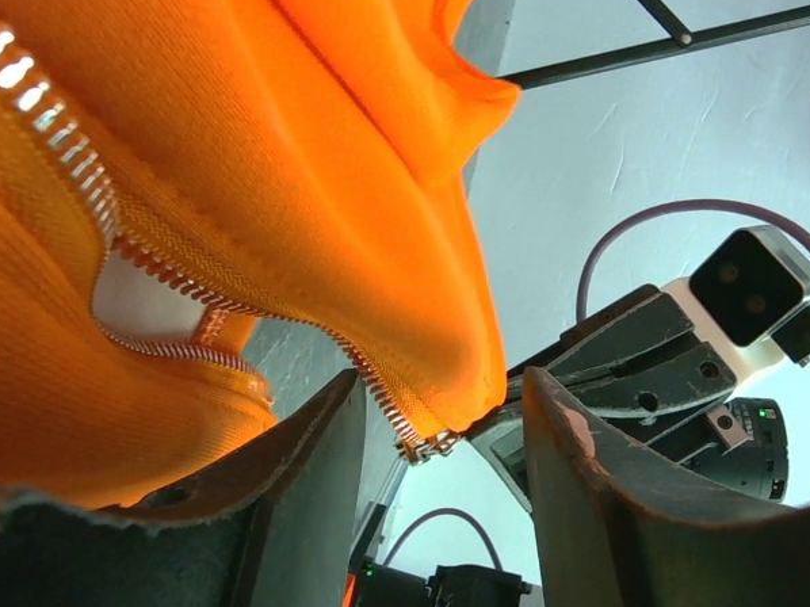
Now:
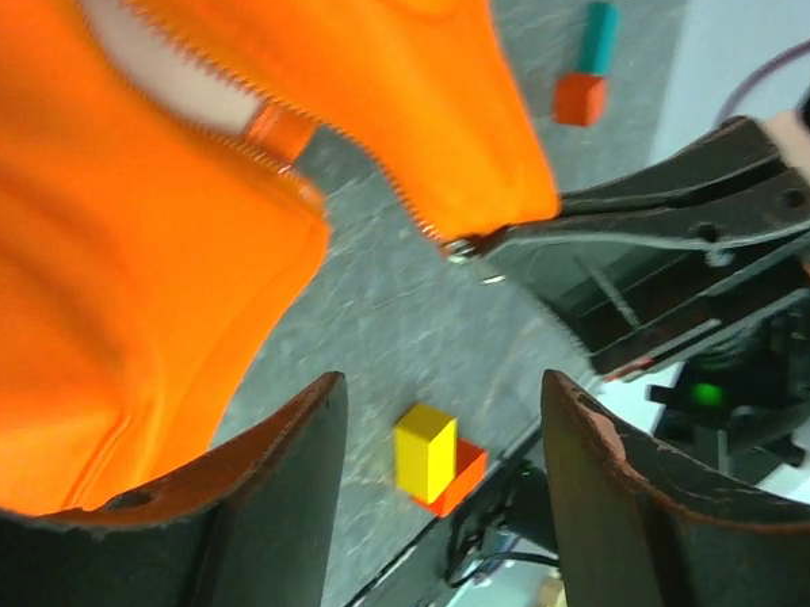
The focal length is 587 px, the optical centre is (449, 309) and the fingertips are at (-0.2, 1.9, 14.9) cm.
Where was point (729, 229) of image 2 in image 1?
[663, 398]
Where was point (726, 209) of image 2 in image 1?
[659, 378]
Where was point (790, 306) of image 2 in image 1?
[696, 456]
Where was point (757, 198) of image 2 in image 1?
[682, 368]
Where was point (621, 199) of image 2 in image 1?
[579, 373]
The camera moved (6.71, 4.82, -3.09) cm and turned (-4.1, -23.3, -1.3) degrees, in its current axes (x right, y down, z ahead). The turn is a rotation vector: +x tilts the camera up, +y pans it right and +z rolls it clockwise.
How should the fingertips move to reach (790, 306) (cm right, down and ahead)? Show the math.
Same point in image 1: (696, 456)
Lens distortion: small
Without the rotation = (696, 456) rotated by (4.1, 23.3, 1.3) degrees = (1045, 462)
Disparity in x = 1045 − 790 = 255 px
Pixels from centre = 1045 − 449 = 596 px
Depth = (focal length × move right − pixels from centre × move ahead) ÷ disparity = (587 × 6.71 − 596 × (-3.09)) ÷ 255 = (3938.77 − (-1841.64)) ÷ 255 = 5780.41 ÷ 255 = 22.7 cm
Right of the camera = (x − centre x) × depth ÷ focal length = (790 − 449) × 22.7 ÷ 587 = 13.2 cm
Down from the camera = (y − centre y) × depth ÷ focal length = (306 − 309) × 22.7 ÷ 587 = -0.1 cm
Offset = (right, down, depth) − fingertips = (13.2, -0.1, 22.7) − (-0.2, 1.9, 14.9) = (13.4, -2.0, 7.8) cm
Between the fingers? no
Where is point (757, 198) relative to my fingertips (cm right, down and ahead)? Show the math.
Same point in image 1: (682, 368)
Lens distortion: small
Without the rotation = (682, 368) rotated by (4.1, 23.3, 1.3) degrees = (1030, 347)
Disparity in x = 1030 − 757 = 273 px
Pixels from centre = 1030 − 449 = 581 px
Depth = (focal length × move right − pixels from centre × move ahead) ÷ disparity = (587 × 6.71 − 581 × (-3.09)) ÷ 273 = (3938.77 − (-1795.29)) ÷ 273 = 5734.06 ÷ 273 = 21.0 cm
Right of the camera = (x − centre x) × depth ÷ focal length = (757 − 449) × 21.0 ÷ 587 = 11.0 cm
Down from the camera = (y − centre y) × depth ÷ focal length = (198 − 309) × 21.0 ÷ 587 = -4.0 cm
Offset = (right, down, depth) − fingertips = (11.0, -4.0, 21.0) − (-0.2, 1.9, 14.9) = (11.2, -5.9, 6.1) cm
Between the fingers? no
